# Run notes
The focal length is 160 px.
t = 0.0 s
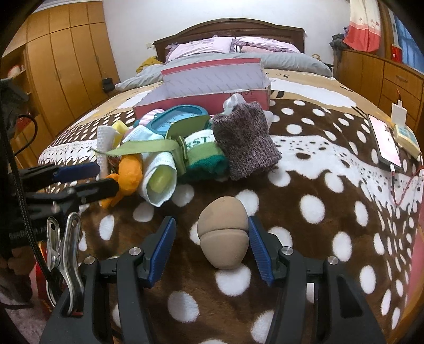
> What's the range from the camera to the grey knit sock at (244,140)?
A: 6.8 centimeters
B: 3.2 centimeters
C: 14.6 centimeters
C
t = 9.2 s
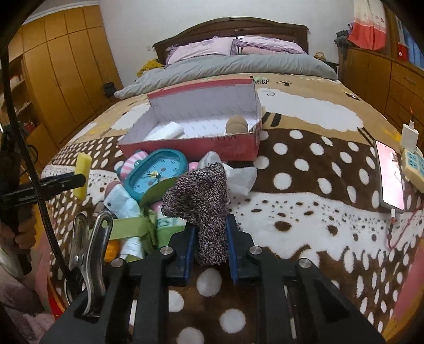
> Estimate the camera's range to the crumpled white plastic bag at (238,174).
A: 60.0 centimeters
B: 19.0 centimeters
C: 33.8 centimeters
B
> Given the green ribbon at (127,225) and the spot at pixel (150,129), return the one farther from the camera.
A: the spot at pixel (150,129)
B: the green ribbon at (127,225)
A
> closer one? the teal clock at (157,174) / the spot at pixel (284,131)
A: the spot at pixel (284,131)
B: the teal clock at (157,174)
B
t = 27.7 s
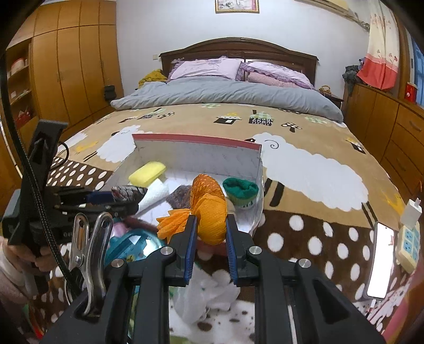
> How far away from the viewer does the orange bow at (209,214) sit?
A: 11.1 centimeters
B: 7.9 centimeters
A
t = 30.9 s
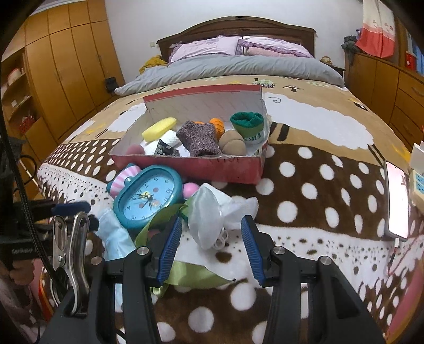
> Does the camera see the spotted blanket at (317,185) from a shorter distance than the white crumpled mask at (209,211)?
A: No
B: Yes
A
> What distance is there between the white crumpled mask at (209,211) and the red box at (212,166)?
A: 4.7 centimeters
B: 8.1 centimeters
B
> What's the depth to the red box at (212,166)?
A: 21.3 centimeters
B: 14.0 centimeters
A
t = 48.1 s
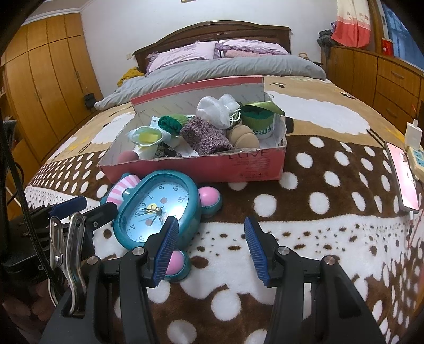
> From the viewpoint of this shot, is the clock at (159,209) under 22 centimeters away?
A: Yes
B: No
A
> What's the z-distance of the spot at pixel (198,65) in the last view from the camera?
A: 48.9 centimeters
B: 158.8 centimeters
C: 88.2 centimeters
C
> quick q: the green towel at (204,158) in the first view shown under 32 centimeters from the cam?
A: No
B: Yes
B
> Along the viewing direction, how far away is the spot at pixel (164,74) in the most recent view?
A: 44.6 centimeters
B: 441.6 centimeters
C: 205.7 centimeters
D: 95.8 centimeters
D
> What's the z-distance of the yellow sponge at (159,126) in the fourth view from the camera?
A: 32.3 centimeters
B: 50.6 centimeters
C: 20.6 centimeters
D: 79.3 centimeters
A
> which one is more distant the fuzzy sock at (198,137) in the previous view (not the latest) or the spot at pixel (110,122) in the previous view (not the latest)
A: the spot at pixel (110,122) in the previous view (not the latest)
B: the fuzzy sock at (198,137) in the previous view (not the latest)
A
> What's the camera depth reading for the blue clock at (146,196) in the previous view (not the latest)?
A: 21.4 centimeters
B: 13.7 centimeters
A
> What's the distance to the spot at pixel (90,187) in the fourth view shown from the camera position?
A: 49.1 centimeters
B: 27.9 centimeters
B
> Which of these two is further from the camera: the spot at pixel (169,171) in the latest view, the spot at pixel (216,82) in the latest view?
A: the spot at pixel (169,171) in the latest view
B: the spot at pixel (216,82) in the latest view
B
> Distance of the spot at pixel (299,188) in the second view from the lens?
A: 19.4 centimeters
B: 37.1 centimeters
A
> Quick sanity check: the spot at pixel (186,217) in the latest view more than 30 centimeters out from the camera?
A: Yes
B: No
B
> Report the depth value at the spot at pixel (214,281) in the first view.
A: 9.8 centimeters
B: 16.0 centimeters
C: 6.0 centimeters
A
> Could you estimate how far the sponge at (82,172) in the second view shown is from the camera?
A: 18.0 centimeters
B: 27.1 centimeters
A
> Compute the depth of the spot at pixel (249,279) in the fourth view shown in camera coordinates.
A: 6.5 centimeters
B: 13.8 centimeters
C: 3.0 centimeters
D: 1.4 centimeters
B
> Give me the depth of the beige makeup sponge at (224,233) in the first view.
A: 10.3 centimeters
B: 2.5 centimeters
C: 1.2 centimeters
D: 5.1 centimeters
A
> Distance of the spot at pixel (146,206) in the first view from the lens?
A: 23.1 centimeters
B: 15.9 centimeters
B
